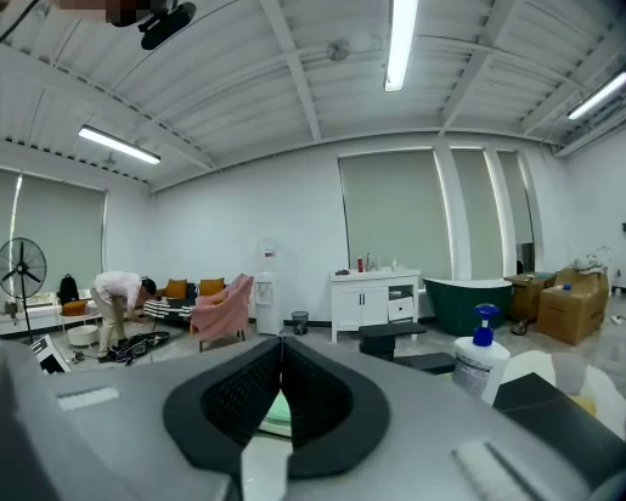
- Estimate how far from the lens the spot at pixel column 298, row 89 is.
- 1.44 metres
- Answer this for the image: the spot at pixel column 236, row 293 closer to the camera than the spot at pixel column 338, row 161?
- yes
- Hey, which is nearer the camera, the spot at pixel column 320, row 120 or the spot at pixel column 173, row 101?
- the spot at pixel column 173, row 101
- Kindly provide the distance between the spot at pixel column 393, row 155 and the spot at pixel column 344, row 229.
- 1.32 metres
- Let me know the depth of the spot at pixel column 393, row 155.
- 2.42 metres
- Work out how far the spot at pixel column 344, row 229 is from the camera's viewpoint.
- 2.39 metres
